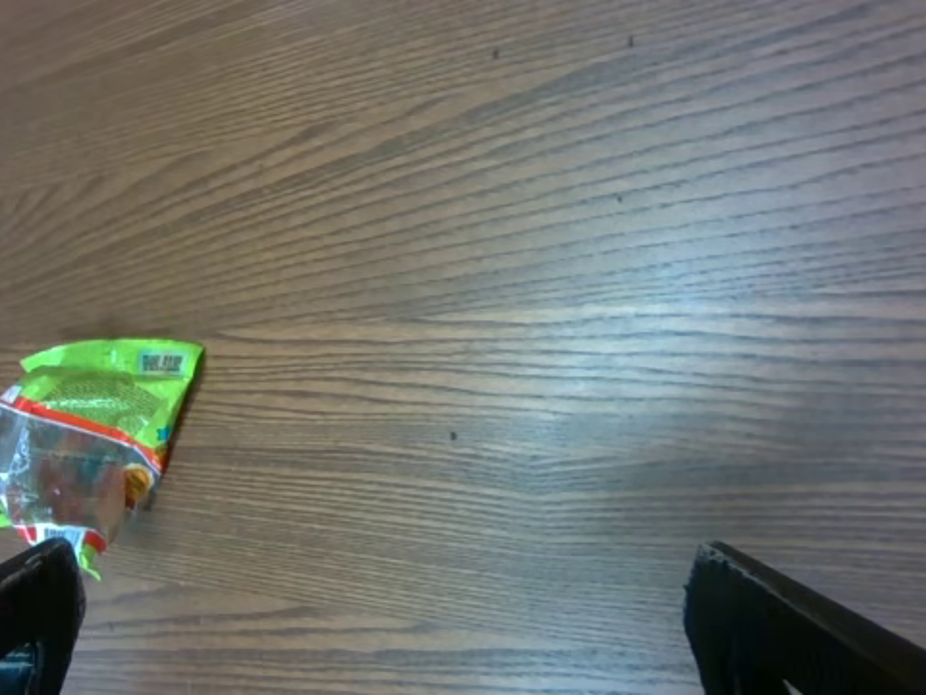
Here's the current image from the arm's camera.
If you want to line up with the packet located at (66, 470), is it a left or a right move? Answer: I'm going with left.
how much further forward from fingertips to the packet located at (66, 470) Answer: 23.3 centimeters or so.
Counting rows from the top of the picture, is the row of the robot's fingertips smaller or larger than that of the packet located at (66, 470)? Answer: The row number is larger for the robot's fingertips.
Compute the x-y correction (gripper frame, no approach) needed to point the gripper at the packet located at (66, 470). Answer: Move 18.9 centimeters to the left and 15.1 centimeters down.
